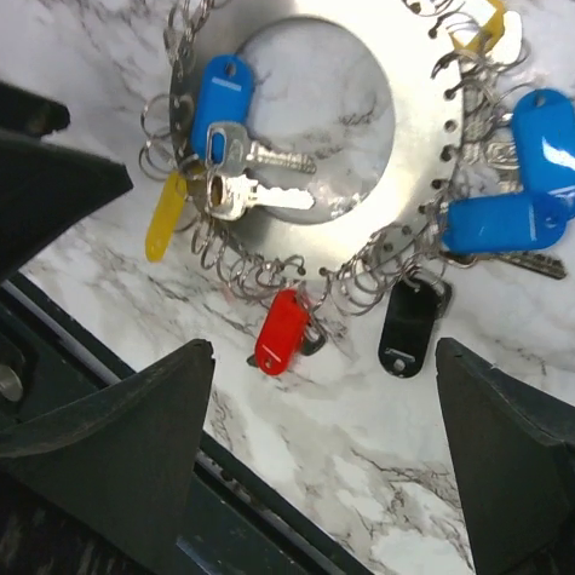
Pulling a blind down over this picture from the top, which disappears first: the blue key seen at <548, 145> or the red tag seen at <282, 333>?
Answer: The blue key.
Suppose you tipped the photo onto its side so its top edge faced right. Which of the yellow tag seen at <170, 208> or the black tag seen at <414, 302> would sit nearer the left edge?
Answer: The black tag.
If the picture were flipped upside down, would the black tag seen at <414, 302> be below the yellow tag seen at <170, 208>?
Answer: No.
If a laser dot intended for the black tag seen at <414, 302> fell on the red tag seen at <282, 333>, would the dot be off to the right or left of where it should be?
Answer: Left.
If the blue key seen at <548, 145> is pushed straight away from the red tag seen at <282, 333>, which way does the blue key seen at <548, 145> slide in the image, left or right?
Answer: Right.
